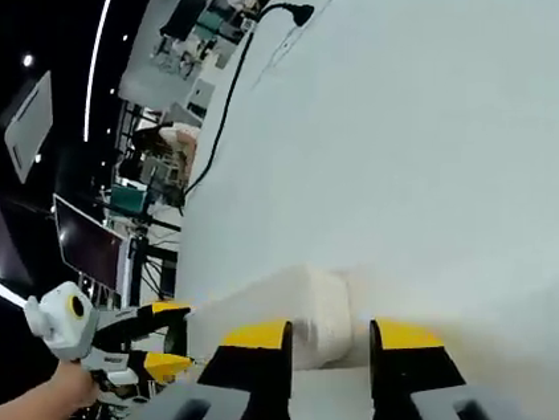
Prompt: does point (x=160, y=19) sit closer to the lens than point (x=192, y=31) does
Return a boolean.
Response: false

Prompt: Point (x=378, y=186): more than 37 cm from the lens or not? Return a boolean.
Response: false

Prompt: how far point (x=378, y=186) from point (x=264, y=77)
Roughly is fine.
Response: 34 cm

Prompt: At what distance from the camera does point (x=342, y=66) appear? Roughly is fine.
Response: 22 cm

Prompt: Determine the distance from point (x=342, y=66) to point (x=160, y=19). Roughly is fine.
Response: 616 cm

